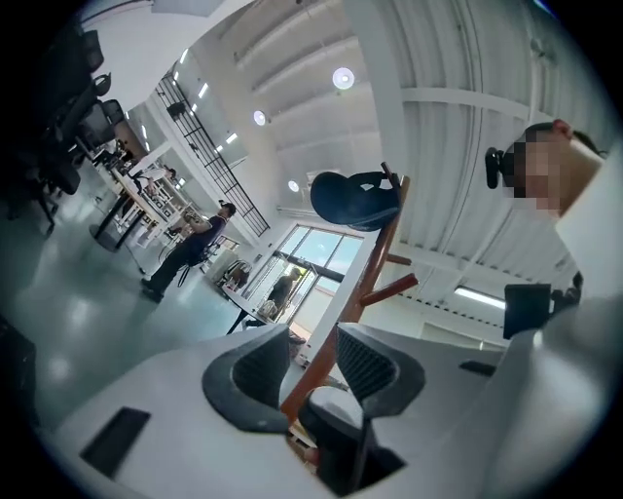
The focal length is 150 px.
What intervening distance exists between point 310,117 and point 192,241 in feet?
17.94

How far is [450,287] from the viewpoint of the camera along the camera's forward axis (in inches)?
87.32

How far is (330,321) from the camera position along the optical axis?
12.379 feet

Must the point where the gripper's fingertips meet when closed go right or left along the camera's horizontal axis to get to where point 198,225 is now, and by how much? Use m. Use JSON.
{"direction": "left", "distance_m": 1.406}

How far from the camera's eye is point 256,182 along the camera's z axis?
22.588 ft

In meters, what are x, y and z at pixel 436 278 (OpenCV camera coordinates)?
(2.282, 0.520, 2.286)

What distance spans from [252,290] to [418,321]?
17.226 ft

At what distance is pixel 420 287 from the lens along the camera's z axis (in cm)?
280.3

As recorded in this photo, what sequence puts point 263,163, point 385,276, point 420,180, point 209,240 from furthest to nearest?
point 263,163, point 385,276, point 209,240, point 420,180

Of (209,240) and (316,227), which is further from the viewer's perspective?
(316,227)

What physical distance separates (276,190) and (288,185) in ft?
2.65

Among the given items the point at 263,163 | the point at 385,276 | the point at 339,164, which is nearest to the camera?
the point at 385,276

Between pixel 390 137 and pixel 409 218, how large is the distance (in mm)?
1139

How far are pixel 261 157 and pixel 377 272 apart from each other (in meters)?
7.46

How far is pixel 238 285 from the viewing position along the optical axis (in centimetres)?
525.3

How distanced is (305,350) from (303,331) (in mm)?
732

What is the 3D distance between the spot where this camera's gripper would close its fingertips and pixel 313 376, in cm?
14.3

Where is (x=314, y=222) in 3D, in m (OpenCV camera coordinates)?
(-0.009, -1.279, 6.657)

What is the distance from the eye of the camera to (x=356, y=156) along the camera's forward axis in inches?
177.84

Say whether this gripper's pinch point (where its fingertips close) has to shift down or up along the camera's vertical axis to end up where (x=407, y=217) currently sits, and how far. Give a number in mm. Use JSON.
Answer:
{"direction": "up", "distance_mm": 503}

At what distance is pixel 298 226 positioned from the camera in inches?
291.48

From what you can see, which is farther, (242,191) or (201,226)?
(242,191)

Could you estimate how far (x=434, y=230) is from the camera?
65.80 inches

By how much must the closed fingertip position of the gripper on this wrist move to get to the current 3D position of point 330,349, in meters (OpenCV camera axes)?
(0.015, 0.092, 0.083)

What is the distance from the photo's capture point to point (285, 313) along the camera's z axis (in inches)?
172.78

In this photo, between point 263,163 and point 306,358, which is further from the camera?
point 263,163

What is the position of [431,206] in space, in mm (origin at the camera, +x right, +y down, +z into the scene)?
(1404, -537, 1464)
